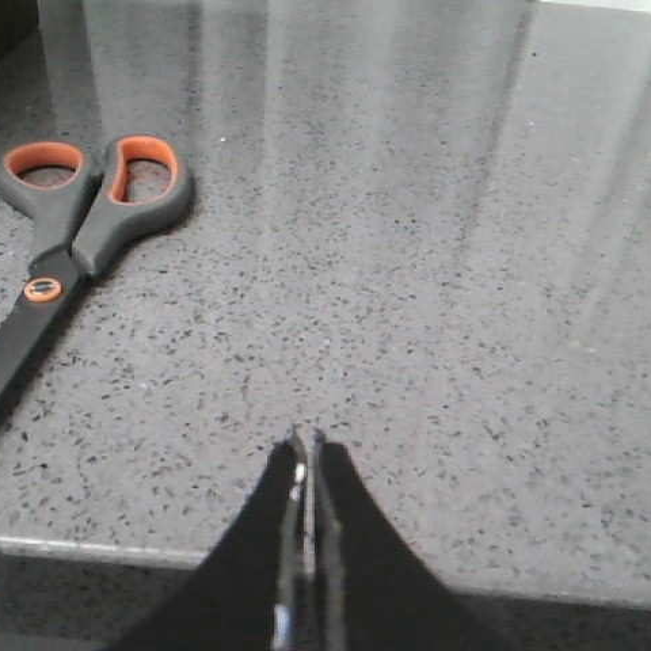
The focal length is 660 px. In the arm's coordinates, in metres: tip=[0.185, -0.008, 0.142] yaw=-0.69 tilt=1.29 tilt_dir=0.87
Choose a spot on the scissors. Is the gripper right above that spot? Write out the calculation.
Scissors: pixel (50, 265)
Going straight down, the gripper lands at: (313, 563)
Error right in the picture ≈ -0.074 m
Error up in the picture ≈ 0.090 m
Picture right, in the arm's axes = (cos(yaw), sin(yaw)) = (cos(-0.69), sin(-0.69)) = (0.771, -0.637)
Picture up, in the arm's axes = (-sin(yaw), cos(yaw)) = (0.637, 0.771)
Move = error right × picture right + error up × picture up = -0.074 × (0.771, -0.637) + 0.090 × (0.637, 0.771) = (0.000, 0.117) m
New position = tip + move = (0.185, -0.008) + (0.000, 0.117) = (0.185, 0.109) m
Length of the move = √(0.000² + 0.117²) = 0.117 m
Lined up (within 0.02 m)? 0.117 ≥ 0.02, so no
